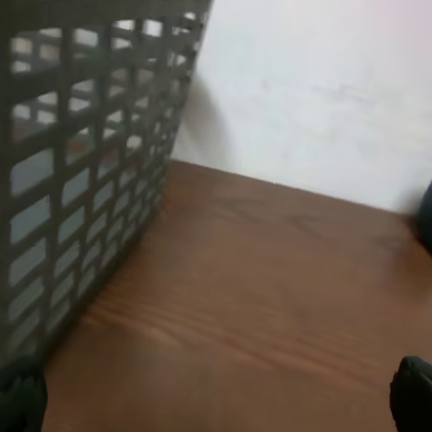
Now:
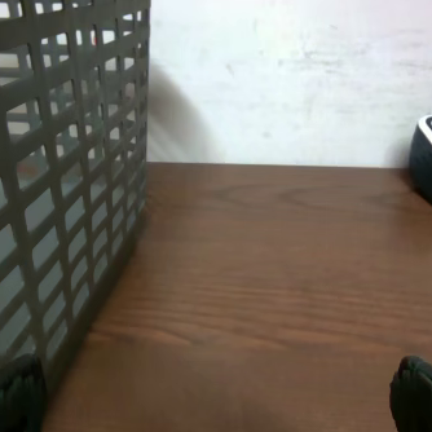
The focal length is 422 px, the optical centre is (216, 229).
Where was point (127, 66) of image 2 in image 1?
[178, 63]
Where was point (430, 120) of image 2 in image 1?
out of view
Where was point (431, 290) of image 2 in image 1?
[421, 340]
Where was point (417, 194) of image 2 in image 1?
[419, 243]
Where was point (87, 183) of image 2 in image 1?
[120, 169]
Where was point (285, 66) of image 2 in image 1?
[318, 94]
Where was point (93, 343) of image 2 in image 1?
[85, 326]
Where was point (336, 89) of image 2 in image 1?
[363, 127]
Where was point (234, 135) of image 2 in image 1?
[255, 149]
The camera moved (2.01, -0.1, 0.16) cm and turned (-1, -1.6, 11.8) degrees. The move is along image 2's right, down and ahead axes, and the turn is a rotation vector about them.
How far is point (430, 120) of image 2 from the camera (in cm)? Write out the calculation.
Same point in image 1: out of view, so can't triangulate
Depth by eye: about 50.9 cm
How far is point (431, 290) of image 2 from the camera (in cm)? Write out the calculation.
Same point in image 1: (421, 340)
Lens distortion: small
Without the rotation = (421, 340) rotated by (1, 1.6, -11.8) degrees = (453, 288)
Shift in x = 453 - 431 = 22 px
Pixels from centre = 453 - 216 = 237 px
Depth = (focal length * move right - pixels from centre * move ahead) / shift = (422 * 2.01 - 237 * 0.16) / 22 = (848.22 - 37.92) / 22 = 810.3 / 22 = 36.8 cm
